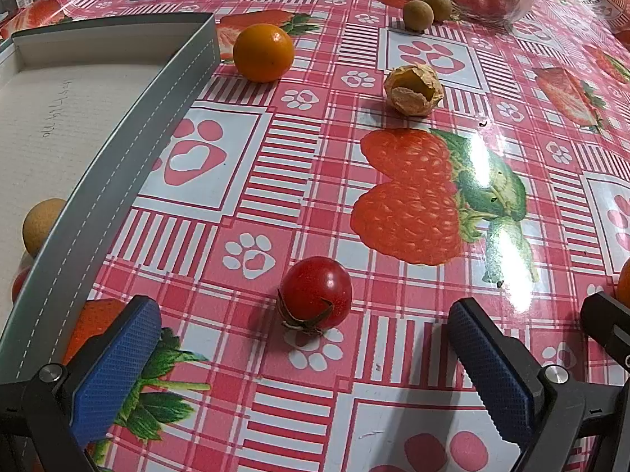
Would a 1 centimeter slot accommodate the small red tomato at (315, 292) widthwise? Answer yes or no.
No

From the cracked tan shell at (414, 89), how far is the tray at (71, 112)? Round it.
20 centimeters

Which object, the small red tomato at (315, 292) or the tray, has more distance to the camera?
The tray

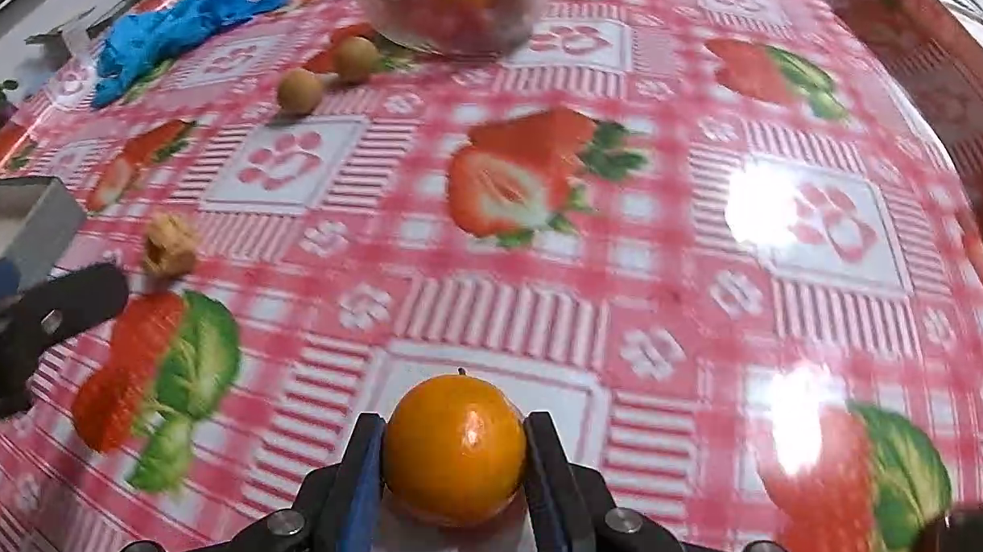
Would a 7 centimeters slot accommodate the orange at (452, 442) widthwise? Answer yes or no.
Yes

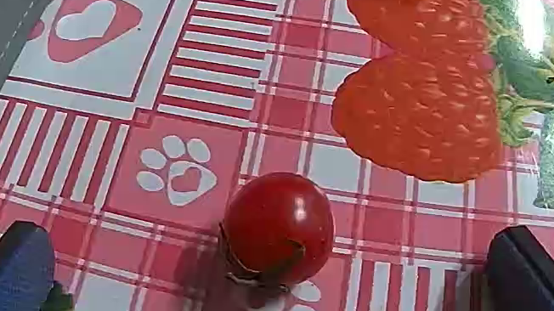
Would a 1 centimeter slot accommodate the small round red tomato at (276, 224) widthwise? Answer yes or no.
No

